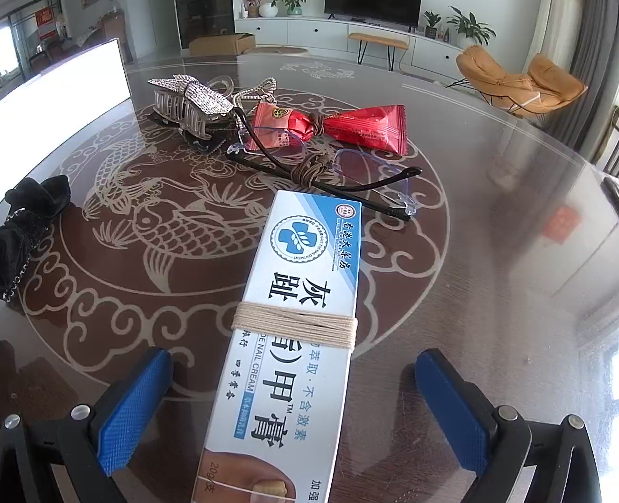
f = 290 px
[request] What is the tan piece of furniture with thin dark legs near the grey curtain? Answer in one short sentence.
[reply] It is a lounge chair.
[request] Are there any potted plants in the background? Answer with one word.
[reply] Yes
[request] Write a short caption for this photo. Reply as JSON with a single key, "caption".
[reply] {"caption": "A gripper over a patterned glossy table holding several small items, with a living room behind"}
[request] If you measured straight from the surface at column 185, row 453 to the cream box at column 288, row 358 with a ruler, what would you get (millimeters)?
[reply] About 60 mm
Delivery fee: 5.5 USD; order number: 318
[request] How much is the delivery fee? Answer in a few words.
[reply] 5.5 USD
[request] how far away is the surface at column 195, row 310 from the camera in this shot
(Unit: millimeters)
[reply] About 125 mm
